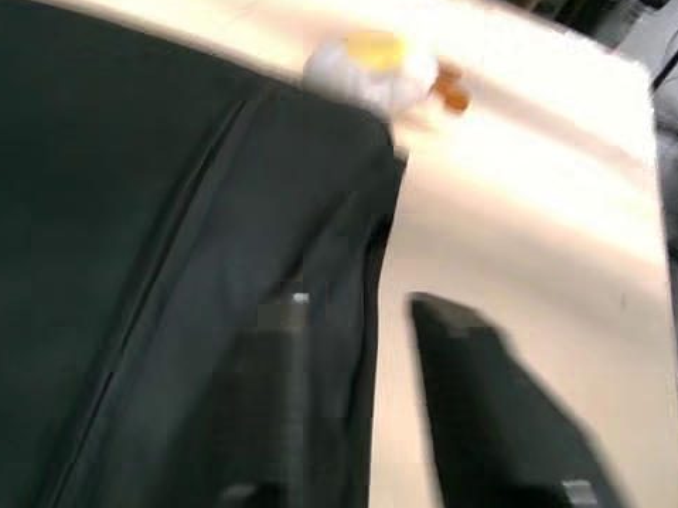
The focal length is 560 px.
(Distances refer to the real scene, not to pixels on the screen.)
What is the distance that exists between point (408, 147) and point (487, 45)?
0.817ft

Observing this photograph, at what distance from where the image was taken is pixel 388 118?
1.283 ft

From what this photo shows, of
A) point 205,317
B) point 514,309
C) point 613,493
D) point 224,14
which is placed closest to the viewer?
point 613,493

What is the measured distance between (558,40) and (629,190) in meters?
0.288

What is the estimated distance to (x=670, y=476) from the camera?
0.878ft

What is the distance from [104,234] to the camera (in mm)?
219

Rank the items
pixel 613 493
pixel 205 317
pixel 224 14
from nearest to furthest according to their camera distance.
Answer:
pixel 613 493, pixel 205 317, pixel 224 14

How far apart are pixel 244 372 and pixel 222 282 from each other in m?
0.155

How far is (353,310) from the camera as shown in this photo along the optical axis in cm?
24.9

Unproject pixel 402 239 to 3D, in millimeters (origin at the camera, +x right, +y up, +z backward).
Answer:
(36, 8, -326)

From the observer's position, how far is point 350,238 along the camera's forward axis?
27.6cm

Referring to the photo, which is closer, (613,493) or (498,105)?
(613,493)

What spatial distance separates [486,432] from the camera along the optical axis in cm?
6.8

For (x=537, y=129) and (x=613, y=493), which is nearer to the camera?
(x=613, y=493)

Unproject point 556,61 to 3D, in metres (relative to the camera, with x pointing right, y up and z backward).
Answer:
(0.231, 0.205, -0.604)

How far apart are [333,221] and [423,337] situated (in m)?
0.192

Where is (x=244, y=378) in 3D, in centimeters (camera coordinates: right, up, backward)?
(-1.2, -1.6, -7.2)

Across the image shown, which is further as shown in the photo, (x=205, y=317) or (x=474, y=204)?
(x=474, y=204)

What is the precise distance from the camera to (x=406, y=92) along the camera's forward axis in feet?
1.255

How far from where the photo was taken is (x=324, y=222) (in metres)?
0.272

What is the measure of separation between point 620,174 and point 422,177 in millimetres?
189

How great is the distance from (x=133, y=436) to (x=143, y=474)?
1.3cm

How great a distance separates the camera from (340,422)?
0.735 feet
